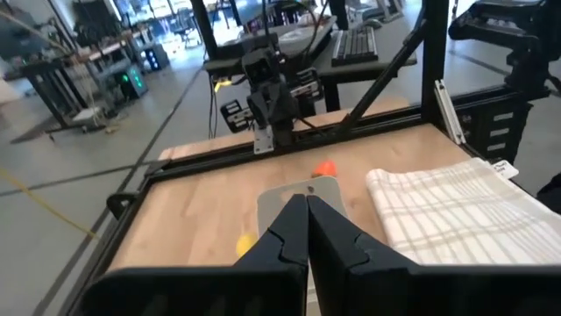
Question: Estimate the distance between the camera and the spot at pixel (x=411, y=248). Round it.
Answer: About 40 cm

Question: Distance from camera: which is greater, the spot at pixel (x=495, y=223) or the spot at pixel (x=323, y=142)?
Answer: The spot at pixel (x=323, y=142)

Question: Depth estimate for the spot at pixel (x=11, y=111), please. Round it.
Answer: About 510 cm

Question: Which is farther from the spot the photo was taken from, the spot at pixel (x=155, y=82) or the spot at pixel (x=16, y=208)?
Answer: The spot at pixel (x=155, y=82)

Question: Depth to the spot at pixel (x=497, y=98), please. Round it.
Answer: About 68 cm

Question: Give me the direct distance from the spot at pixel (x=497, y=98) to the spot at pixel (x=411, y=248). Round it.
Answer: About 52 cm

Question: From the spot at pixel (x=323, y=142), how far is the spot at pixel (x=155, y=82)? Round it.
Answer: About 526 cm

